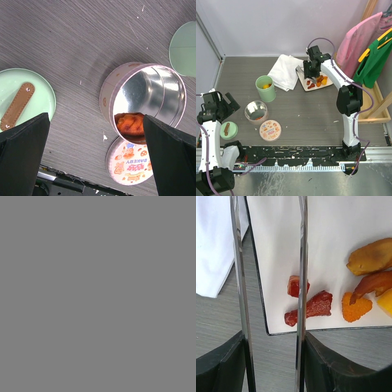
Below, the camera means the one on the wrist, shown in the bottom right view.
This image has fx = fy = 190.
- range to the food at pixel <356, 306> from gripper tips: 11.2 centimeters.
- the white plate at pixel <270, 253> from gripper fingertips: 11.0 centimeters.
